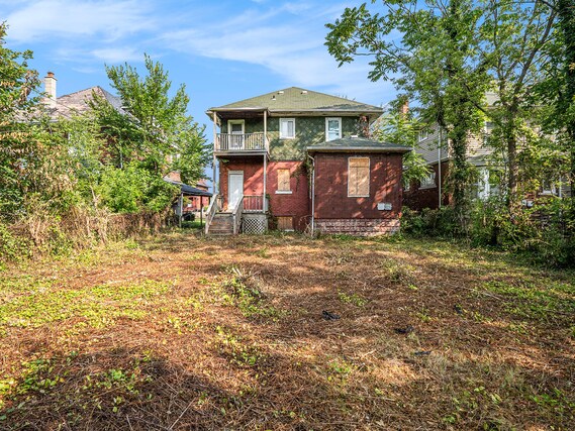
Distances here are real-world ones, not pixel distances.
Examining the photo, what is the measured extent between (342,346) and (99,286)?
4.72 meters

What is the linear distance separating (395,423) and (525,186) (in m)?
11.2

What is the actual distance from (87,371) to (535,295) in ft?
22.7

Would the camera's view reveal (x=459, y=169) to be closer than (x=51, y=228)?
No

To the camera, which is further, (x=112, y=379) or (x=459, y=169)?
(x=459, y=169)

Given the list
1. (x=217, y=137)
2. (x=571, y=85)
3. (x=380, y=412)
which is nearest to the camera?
(x=380, y=412)

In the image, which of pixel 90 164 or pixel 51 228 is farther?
pixel 90 164

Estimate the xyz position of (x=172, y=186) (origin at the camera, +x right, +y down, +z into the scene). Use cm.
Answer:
(-629, -161, 1622)

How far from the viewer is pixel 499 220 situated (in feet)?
33.9

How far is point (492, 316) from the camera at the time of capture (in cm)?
437

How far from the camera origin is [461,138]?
41.6ft

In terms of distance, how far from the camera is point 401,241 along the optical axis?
41.7ft

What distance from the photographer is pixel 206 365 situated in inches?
115

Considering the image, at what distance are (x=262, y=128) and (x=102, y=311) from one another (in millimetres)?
15316

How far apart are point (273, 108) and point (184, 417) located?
1764 centimetres

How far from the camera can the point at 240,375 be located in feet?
9.12

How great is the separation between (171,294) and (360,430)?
3920mm

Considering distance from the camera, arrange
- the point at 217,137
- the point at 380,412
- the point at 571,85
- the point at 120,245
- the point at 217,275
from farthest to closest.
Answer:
1. the point at 217,137
2. the point at 120,245
3. the point at 571,85
4. the point at 217,275
5. the point at 380,412

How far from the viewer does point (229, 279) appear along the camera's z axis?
5.97 meters

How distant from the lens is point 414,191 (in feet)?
68.9

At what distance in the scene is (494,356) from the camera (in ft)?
10.5

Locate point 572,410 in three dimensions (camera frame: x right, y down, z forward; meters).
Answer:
(2.36, 1.61, 2.40)

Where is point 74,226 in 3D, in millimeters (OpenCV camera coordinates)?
(-6428, 332, 8992)
